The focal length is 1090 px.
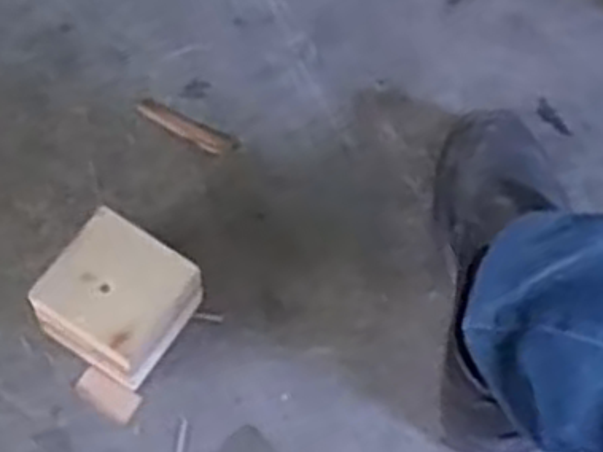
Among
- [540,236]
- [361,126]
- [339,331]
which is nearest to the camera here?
[540,236]

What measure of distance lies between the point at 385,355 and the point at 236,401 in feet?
0.388

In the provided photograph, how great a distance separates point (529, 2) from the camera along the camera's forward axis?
987 millimetres

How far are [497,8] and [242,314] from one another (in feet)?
1.203

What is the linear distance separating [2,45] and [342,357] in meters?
0.408

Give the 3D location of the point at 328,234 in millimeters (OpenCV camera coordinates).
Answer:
(22, 7, 883)

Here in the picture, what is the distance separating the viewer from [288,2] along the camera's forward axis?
3.218ft

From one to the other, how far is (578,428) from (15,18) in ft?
1.942

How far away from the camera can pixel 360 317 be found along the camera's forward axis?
0.847m

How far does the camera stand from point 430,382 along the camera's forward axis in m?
0.819

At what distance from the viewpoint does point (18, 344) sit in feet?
2.698

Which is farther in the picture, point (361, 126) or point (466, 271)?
point (361, 126)

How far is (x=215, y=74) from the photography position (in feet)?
3.089

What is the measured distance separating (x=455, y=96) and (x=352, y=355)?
0.255 metres

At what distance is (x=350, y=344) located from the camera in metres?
0.834

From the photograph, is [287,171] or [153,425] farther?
[287,171]

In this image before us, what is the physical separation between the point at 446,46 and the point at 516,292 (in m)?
0.315

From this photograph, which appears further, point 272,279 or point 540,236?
point 272,279

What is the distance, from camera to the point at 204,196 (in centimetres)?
88.4

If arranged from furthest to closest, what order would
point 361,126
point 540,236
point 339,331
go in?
point 361,126 → point 339,331 → point 540,236

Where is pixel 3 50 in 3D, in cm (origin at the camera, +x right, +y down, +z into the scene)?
(-26.1, -15.5, 94.2)

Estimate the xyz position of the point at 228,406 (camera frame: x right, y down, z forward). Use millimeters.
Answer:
(-54, 134, 809)

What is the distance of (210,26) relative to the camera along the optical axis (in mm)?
967
